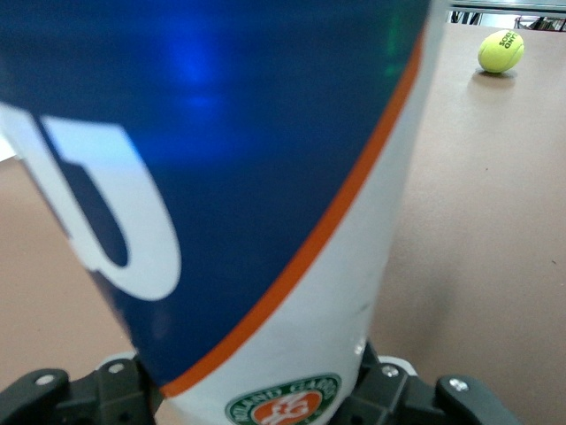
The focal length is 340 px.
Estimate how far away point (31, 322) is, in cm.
24.1
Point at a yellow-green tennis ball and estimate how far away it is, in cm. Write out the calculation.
Position in the image: (501, 49)
Edge pixels: (500, 31), (500, 72)
Apparent span = 72 - 31 = 41 px
Actual span ≈ 6.9 cm
Distance = focal length × actual span / apparent span = 340 × 6.9 / 41 = 57.2 cm
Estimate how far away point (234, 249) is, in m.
0.05
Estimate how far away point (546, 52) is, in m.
0.73
